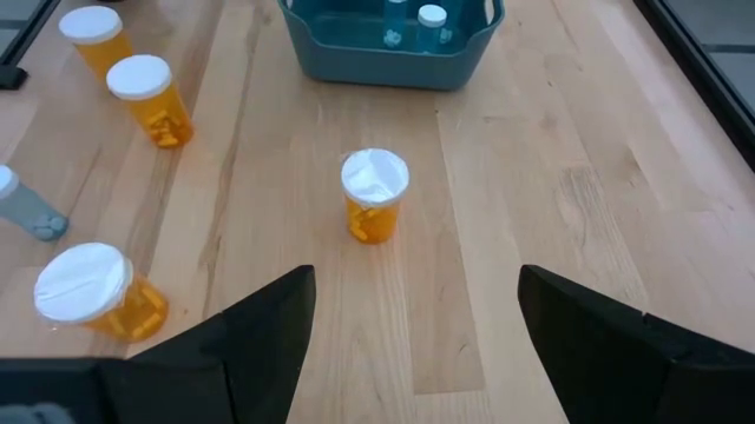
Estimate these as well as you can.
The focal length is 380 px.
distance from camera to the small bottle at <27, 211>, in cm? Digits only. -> 26.0
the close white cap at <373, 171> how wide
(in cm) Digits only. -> 4.4
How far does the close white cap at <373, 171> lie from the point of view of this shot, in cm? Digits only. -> 25.3
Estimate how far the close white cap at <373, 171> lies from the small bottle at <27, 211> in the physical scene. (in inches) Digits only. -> 9.5
